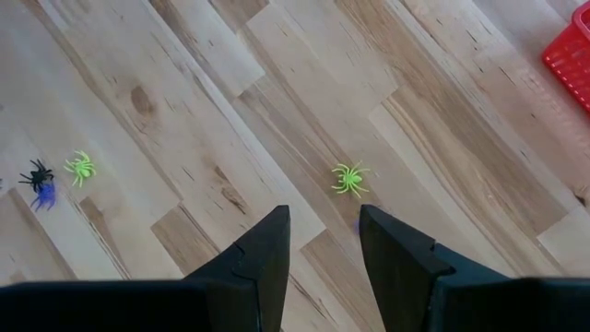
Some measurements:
[request] Would turning the camera left swing it toward or away from the red basket at 566,54?
[reply] away from
[request] If the photo were rotated a quarter turn counterclockwise, would the red basket at 566,54 end up nearer the top or bottom?
[reply] top
[request] If you ran np.fliplr on the photo, which side would the purple spider at 46,195 appear on, left or right?
[reply] right
